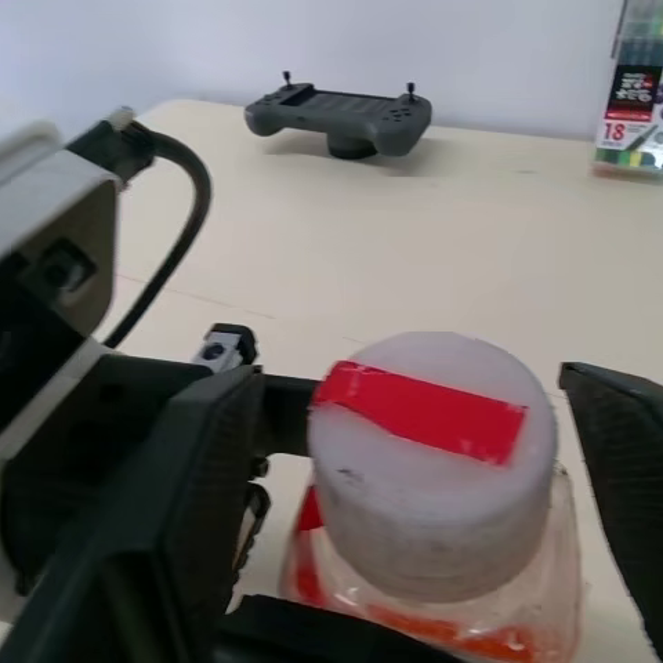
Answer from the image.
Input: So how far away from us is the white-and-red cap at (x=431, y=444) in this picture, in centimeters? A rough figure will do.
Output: It's roughly 9 centimeters from the lens.
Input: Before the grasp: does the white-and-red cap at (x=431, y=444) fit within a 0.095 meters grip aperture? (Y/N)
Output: Y
